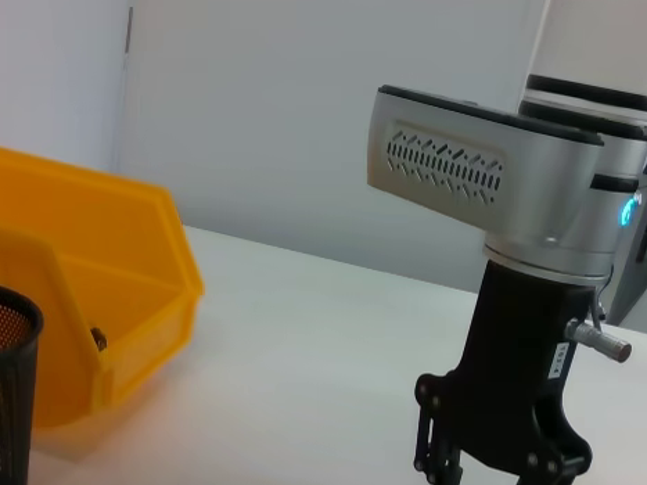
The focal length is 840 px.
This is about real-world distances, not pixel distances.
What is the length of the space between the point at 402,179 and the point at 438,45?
49.0 centimetres

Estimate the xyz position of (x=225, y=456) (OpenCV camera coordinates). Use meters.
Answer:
(-0.056, 0.122, 0.474)

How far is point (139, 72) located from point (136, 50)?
0.022 m

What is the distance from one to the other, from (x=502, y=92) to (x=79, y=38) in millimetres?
394

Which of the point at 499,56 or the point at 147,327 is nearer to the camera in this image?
the point at 147,327

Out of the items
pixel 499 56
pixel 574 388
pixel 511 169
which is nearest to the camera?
pixel 511 169

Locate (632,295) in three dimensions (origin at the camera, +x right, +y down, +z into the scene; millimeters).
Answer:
(710, 124, 1987)

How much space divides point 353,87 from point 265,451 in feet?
1.469

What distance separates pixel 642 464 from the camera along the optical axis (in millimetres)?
560

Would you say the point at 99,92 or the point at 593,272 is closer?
the point at 593,272

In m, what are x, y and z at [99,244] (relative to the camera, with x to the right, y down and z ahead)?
(-0.146, 0.001, 0.544)

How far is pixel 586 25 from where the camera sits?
0.331 m

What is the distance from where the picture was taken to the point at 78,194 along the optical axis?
539mm

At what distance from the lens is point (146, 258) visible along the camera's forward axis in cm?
53.9

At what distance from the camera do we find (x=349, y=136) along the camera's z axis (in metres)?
0.851

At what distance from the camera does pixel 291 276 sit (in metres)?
0.784

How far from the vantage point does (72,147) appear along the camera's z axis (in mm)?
796

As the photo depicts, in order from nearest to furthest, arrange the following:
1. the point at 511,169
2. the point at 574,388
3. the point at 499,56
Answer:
1. the point at 511,169
2. the point at 574,388
3. the point at 499,56

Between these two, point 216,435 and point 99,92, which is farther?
point 99,92

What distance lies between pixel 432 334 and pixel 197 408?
0.257 m

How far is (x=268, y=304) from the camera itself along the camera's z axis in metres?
0.705

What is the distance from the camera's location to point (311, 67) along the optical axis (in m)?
0.836

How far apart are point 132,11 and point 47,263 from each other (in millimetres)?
497
